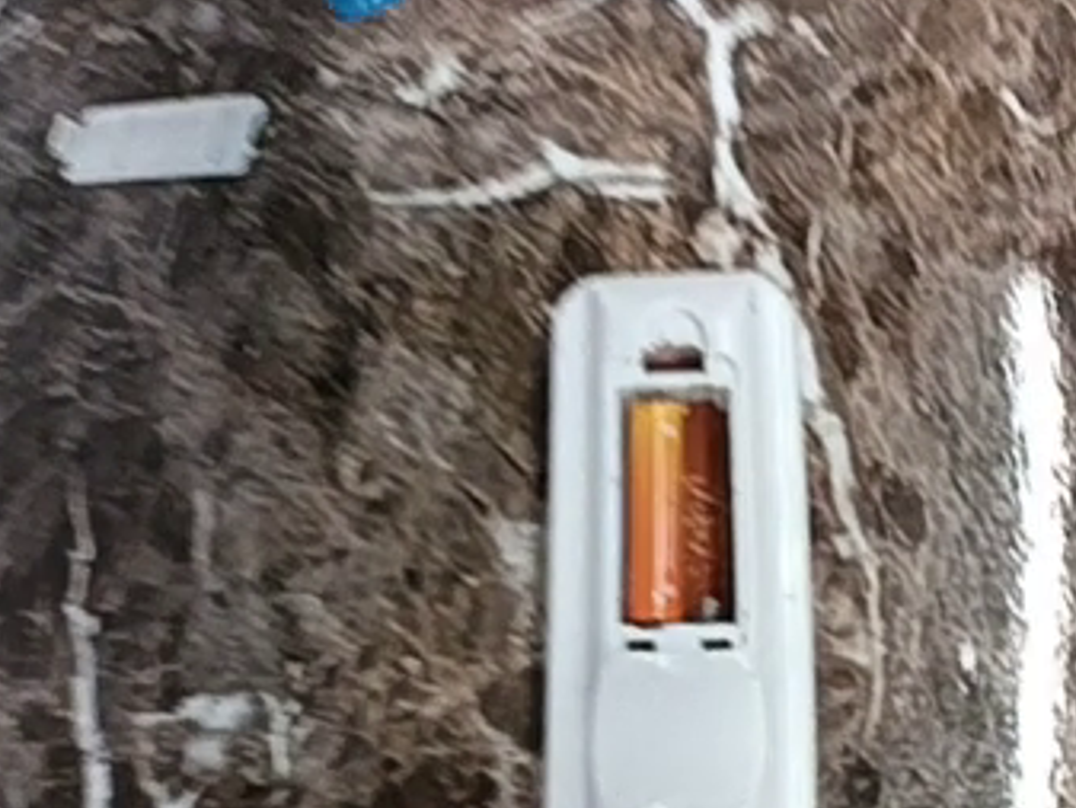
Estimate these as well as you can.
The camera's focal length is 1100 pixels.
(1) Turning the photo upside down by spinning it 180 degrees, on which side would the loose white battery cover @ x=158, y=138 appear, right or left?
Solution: Right.
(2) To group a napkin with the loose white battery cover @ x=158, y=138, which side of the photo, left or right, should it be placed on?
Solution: Left.
